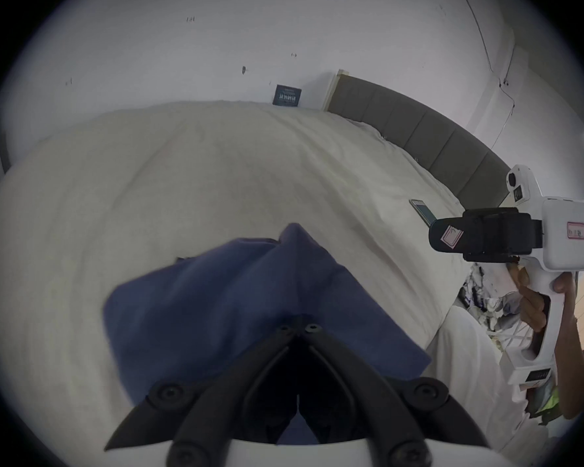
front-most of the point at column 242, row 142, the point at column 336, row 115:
The point at column 242, row 142
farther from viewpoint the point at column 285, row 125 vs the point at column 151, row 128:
The point at column 285, row 125
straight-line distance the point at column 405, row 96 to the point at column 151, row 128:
1.034 m
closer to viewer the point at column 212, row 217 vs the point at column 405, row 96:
The point at column 212, row 217
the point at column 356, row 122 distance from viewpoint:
0.850 m
